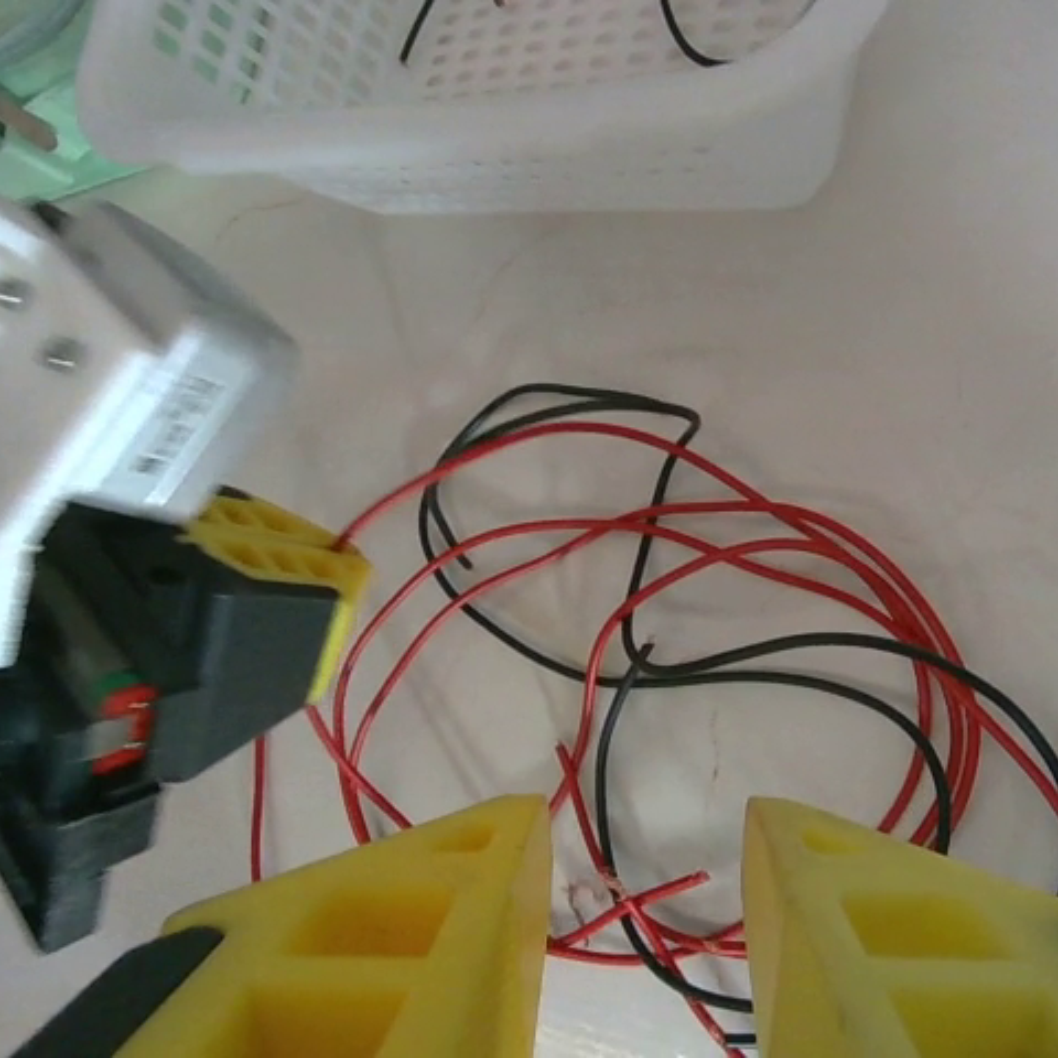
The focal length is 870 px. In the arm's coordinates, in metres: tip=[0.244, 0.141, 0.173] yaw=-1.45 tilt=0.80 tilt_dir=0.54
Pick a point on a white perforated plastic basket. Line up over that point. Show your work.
White perforated plastic basket: pixel (530, 104)
Where the gripper would land: (871, 785)
Offset right in the image ≈ -0.052 m
Offset up in the image ≈ 0.153 m
Image right, in the arm's axes = (cos(yaw), sin(yaw)) = (cos(-1.45), sin(-1.45)) = (0.121, -0.993)
Image up, in the arm's axes = (-sin(yaw), cos(yaw)) = (0.993, 0.121)
Move = offset right · image right + offset up · image up = -0.052 · (0.121, -0.993) + 0.153 · (0.993, 0.121) = (0.146, 0.070) m
Target = tip + move = (0.244, 0.141) + (0.146, 0.070) = (0.390, 0.211) m
Distance to move = √(0.146² + 0.070²) = 0.162 m
Lined up before the move (within 0.02 m)? 0.162 ≥ 0.02, so no
